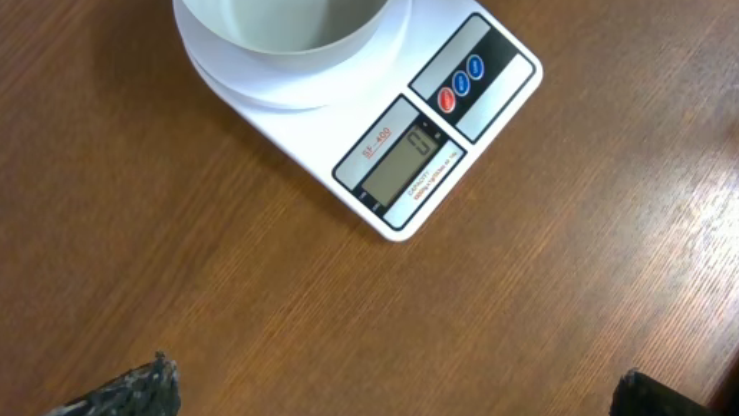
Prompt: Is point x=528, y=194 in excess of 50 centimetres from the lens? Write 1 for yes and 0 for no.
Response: 0

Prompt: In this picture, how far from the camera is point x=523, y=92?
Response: Maybe 29.8 centimetres.

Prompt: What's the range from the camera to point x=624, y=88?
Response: It's about 31.2 centimetres away.

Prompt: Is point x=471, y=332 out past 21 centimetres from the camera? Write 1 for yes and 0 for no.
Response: 1

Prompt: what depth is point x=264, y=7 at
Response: 28.5 centimetres or so.

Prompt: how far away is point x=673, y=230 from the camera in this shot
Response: Depth: 29.5 centimetres.

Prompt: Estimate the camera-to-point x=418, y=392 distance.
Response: The camera is 28.4 centimetres from point x=418, y=392.

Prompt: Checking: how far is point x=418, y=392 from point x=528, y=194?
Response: Roughly 14.6 centimetres in a straight line.

